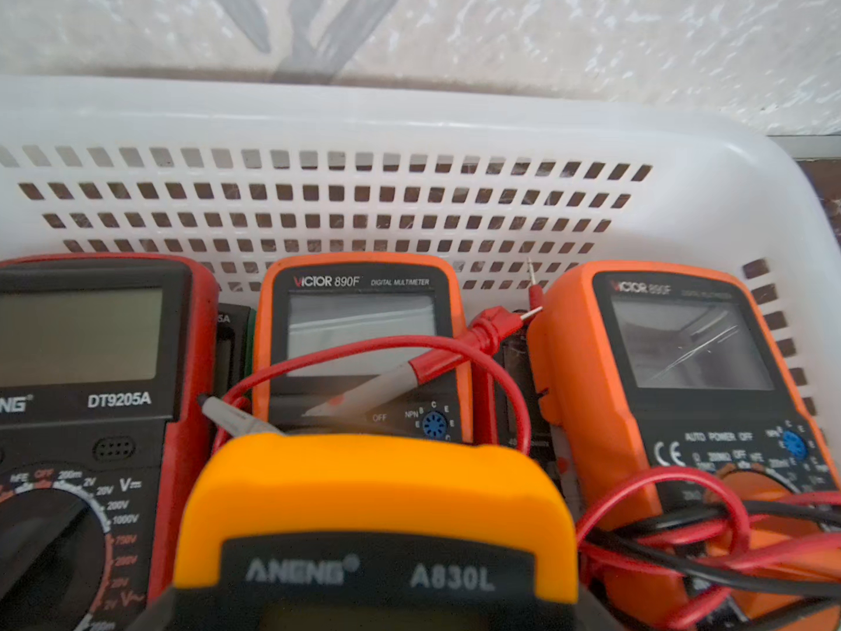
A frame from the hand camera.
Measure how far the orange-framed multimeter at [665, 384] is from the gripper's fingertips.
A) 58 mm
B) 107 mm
B

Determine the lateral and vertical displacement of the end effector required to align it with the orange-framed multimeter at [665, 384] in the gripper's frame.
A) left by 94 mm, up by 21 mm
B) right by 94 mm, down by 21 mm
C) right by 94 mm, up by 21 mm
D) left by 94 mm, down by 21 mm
C

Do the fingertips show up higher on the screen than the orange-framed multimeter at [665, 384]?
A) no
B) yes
A

